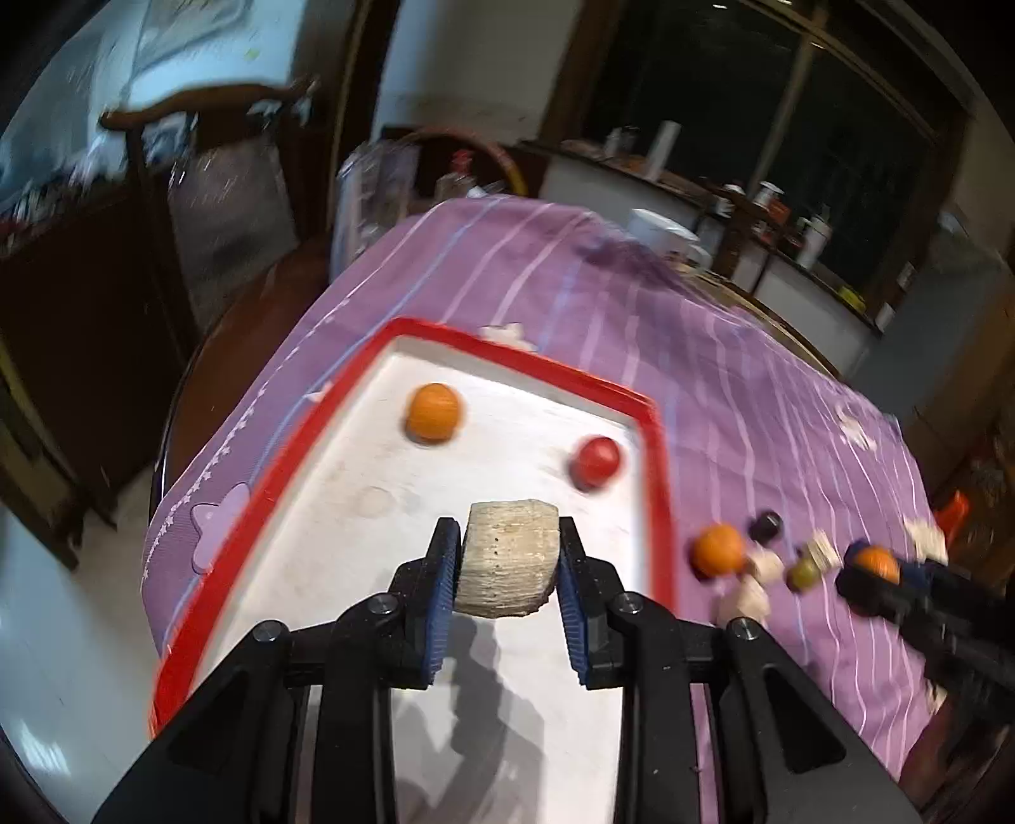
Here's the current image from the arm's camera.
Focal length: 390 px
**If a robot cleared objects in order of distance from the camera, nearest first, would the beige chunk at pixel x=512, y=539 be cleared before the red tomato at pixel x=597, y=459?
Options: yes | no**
yes

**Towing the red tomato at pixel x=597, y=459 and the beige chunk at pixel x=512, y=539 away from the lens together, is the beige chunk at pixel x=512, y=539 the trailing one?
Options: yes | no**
yes

